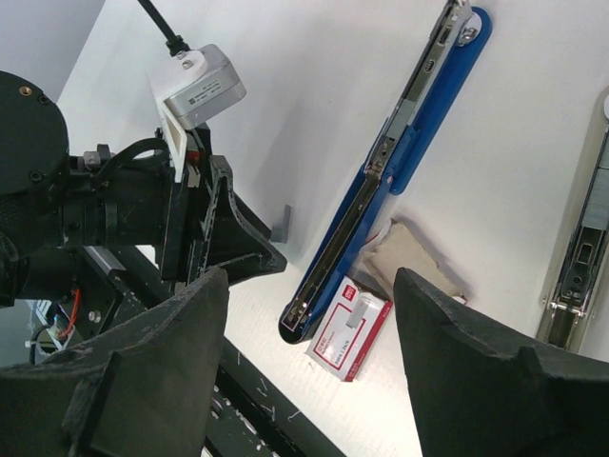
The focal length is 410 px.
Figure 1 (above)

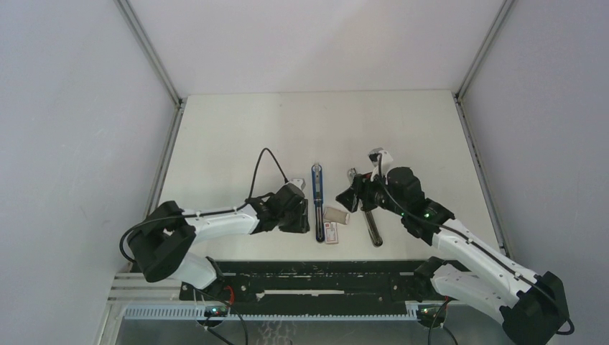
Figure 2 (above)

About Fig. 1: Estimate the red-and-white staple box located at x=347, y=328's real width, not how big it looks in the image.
4.0 centimeters.

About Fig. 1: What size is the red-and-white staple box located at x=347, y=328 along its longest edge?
6.5 centimeters.

